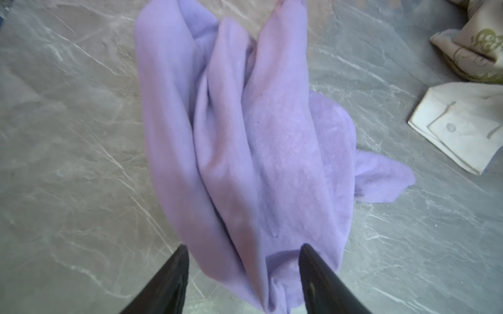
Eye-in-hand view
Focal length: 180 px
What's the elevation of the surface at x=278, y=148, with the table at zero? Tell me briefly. Its height is 77mm.
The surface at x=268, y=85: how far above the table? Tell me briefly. Its height is 86mm.
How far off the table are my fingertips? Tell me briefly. I'd estimate 92mm.
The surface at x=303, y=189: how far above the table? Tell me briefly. Its height is 71mm.
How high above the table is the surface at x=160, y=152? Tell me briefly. It's 67mm up.
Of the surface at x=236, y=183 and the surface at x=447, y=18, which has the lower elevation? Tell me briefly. The surface at x=447, y=18 is lower.
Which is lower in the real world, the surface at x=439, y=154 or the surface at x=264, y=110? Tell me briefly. It's the surface at x=439, y=154.
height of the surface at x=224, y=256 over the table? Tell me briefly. Its height is 46mm.
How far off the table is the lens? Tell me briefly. The camera is at 198mm.
